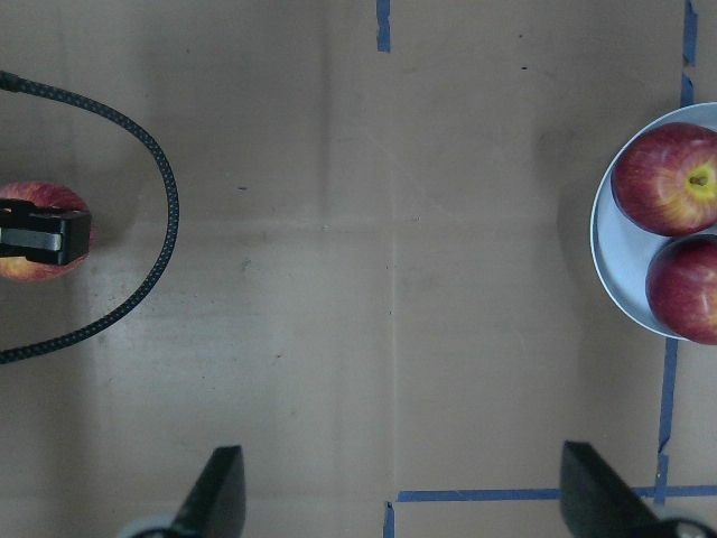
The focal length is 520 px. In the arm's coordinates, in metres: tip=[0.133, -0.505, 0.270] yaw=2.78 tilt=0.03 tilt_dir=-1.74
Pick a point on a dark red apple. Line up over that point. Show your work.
Dark red apple: at (666, 170)
Going straight down, the gripper lands at: (380, 315)
Gap right in the image ~ 0.188 m
Gap up in the image ~ 0.104 m
Image right, in the arm's axes = (cos(yaw), sin(yaw)) = (cos(2.78), sin(2.78)) = (-0.935, 0.354)
Image up, in the arm's axes = (-sin(yaw), cos(yaw)) = (-0.354, -0.935)
Move = gap right * image right + gap up * image up = 0.188 * (-0.935, 0.354) + 0.104 * (-0.354, -0.935) = (-0.213, -0.031) m
New position = tip + move = (0.133, -0.505) + (-0.213, -0.031) = (-0.080, -0.536) m
Distance to move = sqrt((-0.213)**2 + (-0.031)**2) = 0.215 m
Lined up before the move (within 0.02 m)? 0.215 >= 0.02, so no
